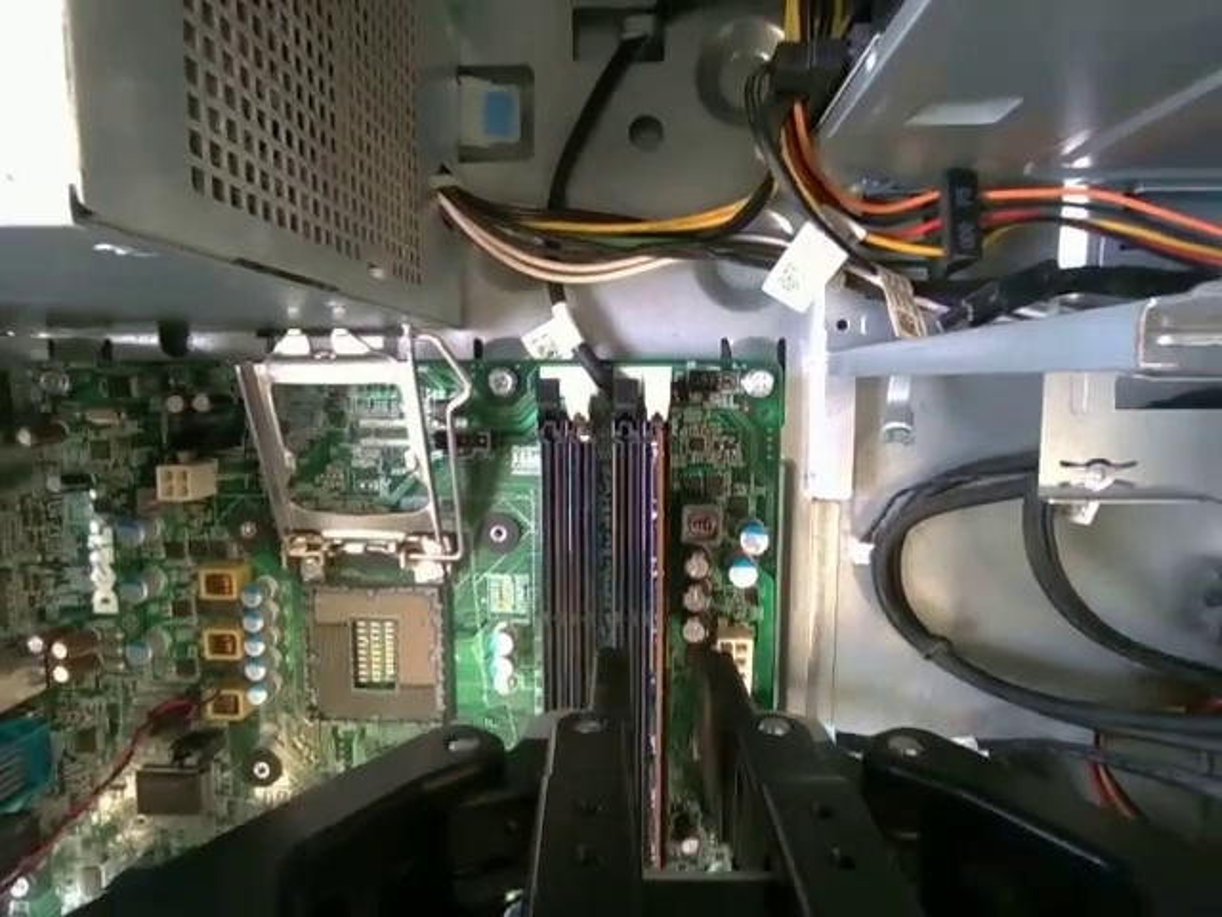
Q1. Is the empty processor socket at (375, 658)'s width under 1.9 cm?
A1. No

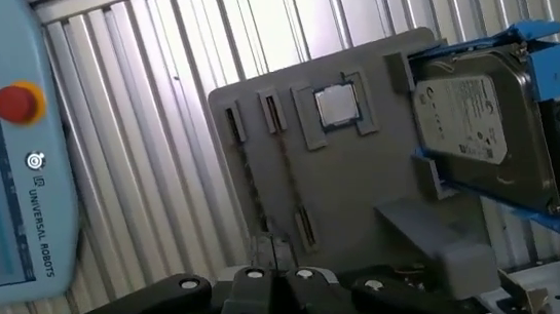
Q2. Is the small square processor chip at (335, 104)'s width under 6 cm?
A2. Yes

